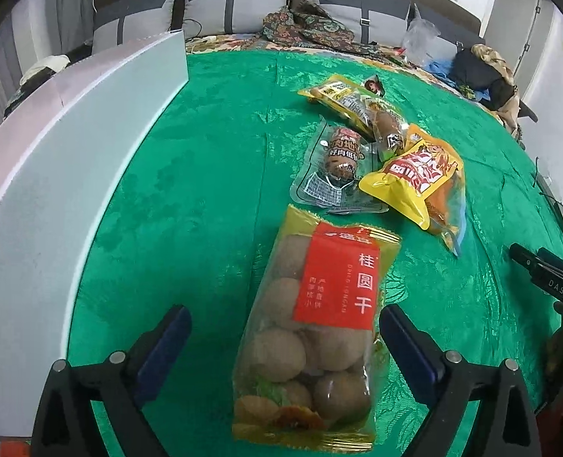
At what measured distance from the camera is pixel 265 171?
208mm

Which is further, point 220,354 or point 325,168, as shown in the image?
point 325,168

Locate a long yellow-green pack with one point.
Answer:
(353, 104)

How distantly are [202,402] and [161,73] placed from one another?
0.347 m

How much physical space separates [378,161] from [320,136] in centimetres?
6.0

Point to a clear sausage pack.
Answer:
(339, 163)

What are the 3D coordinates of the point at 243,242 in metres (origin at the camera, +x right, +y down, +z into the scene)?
(-0.027, 0.010, 0.167)

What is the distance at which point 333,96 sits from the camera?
0.249m

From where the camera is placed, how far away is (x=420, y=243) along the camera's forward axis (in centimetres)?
17.6

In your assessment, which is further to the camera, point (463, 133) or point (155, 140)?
point (463, 133)

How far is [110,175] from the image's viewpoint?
177mm

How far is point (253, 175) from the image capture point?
0.670 ft

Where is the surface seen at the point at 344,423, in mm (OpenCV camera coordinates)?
(26, 79, 71)

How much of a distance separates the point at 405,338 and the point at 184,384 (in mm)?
121

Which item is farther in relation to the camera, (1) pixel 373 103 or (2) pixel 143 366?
(1) pixel 373 103

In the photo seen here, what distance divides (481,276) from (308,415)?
7.87 inches

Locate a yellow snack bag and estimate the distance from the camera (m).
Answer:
(415, 178), 0.163 m

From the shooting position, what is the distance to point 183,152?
219mm

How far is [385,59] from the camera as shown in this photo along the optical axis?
788 mm

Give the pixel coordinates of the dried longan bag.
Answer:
(311, 333)

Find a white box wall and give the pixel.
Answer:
(67, 166)

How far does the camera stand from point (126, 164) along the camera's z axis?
0.204 metres
